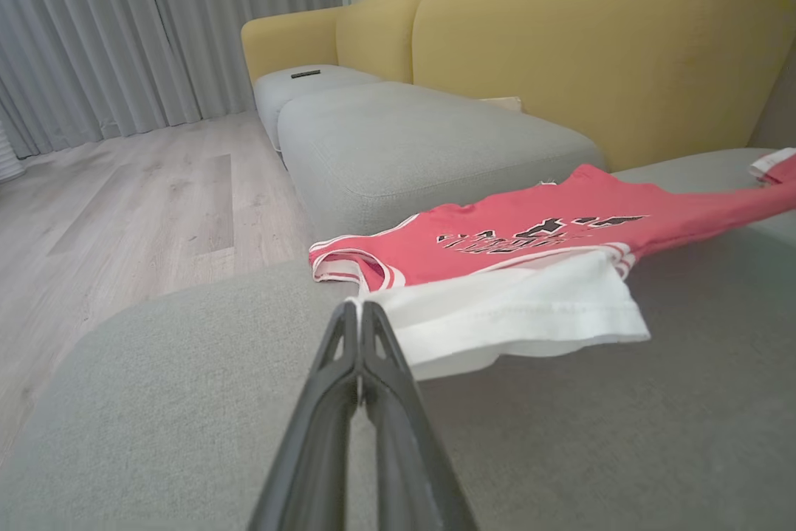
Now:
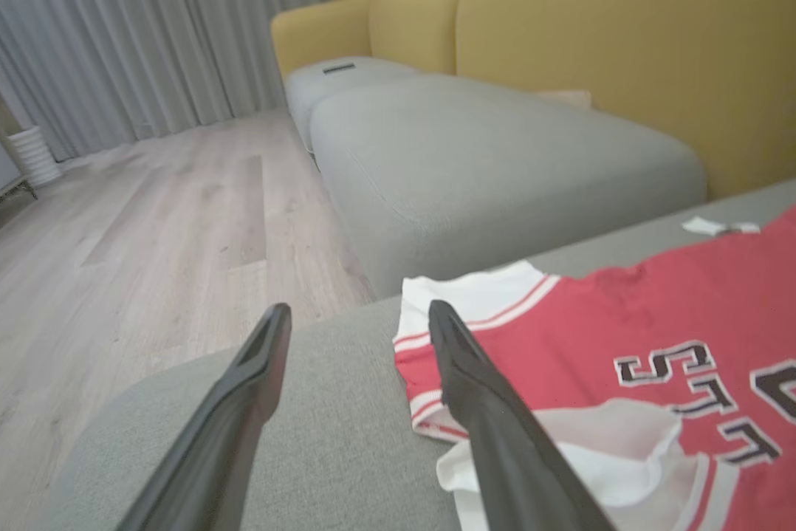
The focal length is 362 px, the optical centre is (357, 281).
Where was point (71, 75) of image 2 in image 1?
[36, 72]
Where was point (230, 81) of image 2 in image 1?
[200, 84]
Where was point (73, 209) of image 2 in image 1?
[37, 203]
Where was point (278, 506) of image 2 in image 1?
[239, 357]
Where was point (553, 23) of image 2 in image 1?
[490, 38]
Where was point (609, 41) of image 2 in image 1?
[533, 54]
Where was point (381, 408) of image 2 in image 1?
[319, 300]
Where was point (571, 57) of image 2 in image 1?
[505, 68]
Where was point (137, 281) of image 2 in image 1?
[106, 267]
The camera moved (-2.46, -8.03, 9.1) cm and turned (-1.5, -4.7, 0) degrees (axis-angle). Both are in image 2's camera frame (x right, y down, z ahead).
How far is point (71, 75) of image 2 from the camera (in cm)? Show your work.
Same point in image 1: (36, 72)
Lens distortion: too large to triangulate
Estimated depth ~ 278.9 cm
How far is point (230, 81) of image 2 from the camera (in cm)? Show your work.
Same point in image 1: (200, 84)
Lens distortion: small
Without the rotation = (200, 84) rotated by (1.5, 4.7, 0) degrees = (232, 78)
Shift in y = 78 - 81 = -3 px, too small to triangulate
Estimated depth ~ 308.3 cm
